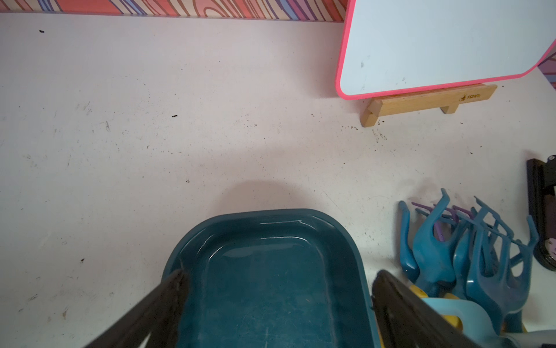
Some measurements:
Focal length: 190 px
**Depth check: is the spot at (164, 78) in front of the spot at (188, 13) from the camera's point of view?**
Yes.

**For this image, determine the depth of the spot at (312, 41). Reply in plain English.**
Close to 36.0 cm.

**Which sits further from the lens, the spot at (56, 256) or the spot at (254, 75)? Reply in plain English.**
The spot at (254, 75) is further away.

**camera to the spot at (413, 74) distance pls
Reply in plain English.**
The camera is 25.1 cm from the spot at (413, 74).

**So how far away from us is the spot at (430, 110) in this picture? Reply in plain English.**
Close to 32.9 cm.

